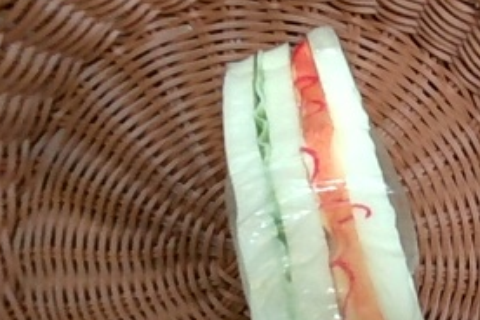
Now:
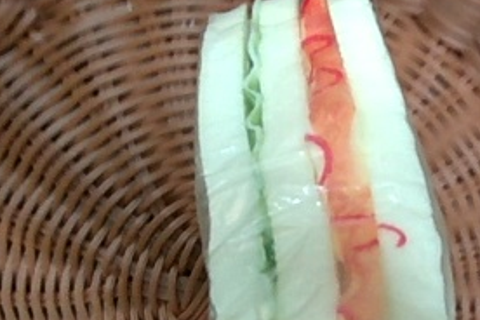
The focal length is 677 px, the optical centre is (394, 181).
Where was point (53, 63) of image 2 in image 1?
[130, 71]
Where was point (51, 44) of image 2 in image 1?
[129, 56]
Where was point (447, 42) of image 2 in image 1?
[437, 55]
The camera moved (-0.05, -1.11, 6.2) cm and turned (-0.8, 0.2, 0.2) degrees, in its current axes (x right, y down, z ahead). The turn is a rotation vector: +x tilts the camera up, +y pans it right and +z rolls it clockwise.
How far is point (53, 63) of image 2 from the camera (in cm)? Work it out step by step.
Same point in image 1: (130, 71)
Lens distortion: small
Corrected for the turn = (130, 71) rotated by (0.8, -0.2, -0.2) degrees = (126, 62)
Shift in x = 126 − 53 = 73 px
Pixels from centre = 126 − 394 = -268 px
Depth = (focal length × move right − pixels from centre × move ahead) / shift = (677 × (-0.05) − (-268) × 6.2) / 73 = (-33.85 − (-1661.6)) / 73 = 1627.75 / 73 = 22.3 cm
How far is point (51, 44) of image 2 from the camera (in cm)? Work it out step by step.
Same point in image 1: (129, 56)
Lens distortion: small
Corrected for the turn = (129, 56) rotated by (0.8, -0.2, -0.2) degrees = (125, 47)
Shift in x = 125 − 51 = 74 px
Pixels from centre = 125 − 394 = -269 px
Depth = (focal length × move right − pixels from centre × move ahead) / shift = (677 × (-0.05) − (-269) × 6.2) / 74 = (-33.85 − (-1667.8)) / 74 = 1633.95 / 74 = 22.1 cm
